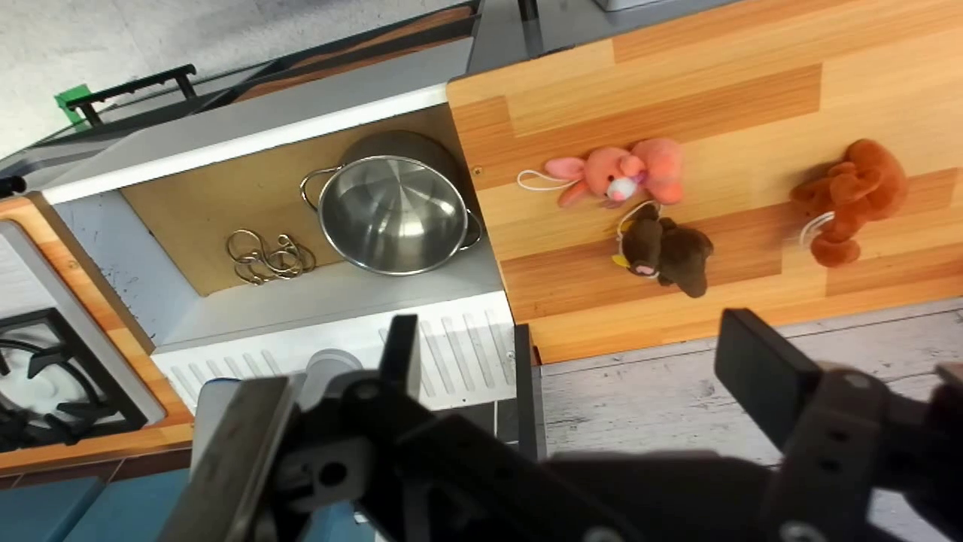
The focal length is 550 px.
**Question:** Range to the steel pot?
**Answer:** 474 millimetres

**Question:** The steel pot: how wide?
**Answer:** 125 millimetres

